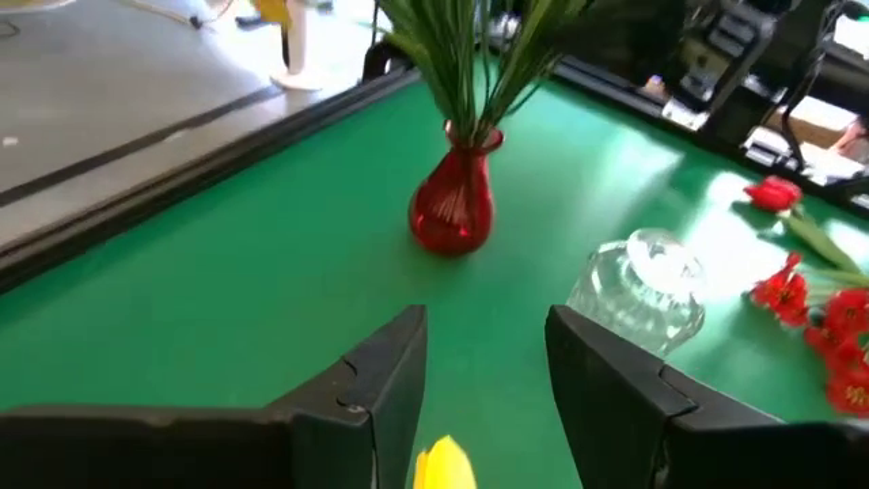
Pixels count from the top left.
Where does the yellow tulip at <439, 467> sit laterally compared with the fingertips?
Left by 1.0 cm

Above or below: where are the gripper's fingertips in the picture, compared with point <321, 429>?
Above

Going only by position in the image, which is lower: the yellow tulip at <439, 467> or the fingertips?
The yellow tulip at <439, 467>

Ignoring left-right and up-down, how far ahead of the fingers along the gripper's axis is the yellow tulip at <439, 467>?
Approximately 6.9 cm

